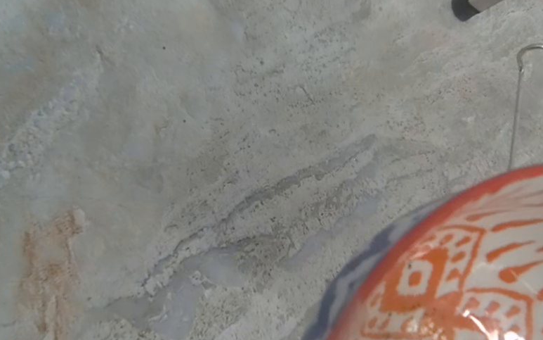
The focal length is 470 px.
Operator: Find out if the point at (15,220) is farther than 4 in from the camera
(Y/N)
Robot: Y
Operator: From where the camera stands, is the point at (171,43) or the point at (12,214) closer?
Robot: The point at (12,214)
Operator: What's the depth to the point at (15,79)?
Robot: 6.7 in
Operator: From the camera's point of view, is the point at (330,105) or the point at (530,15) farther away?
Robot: The point at (530,15)
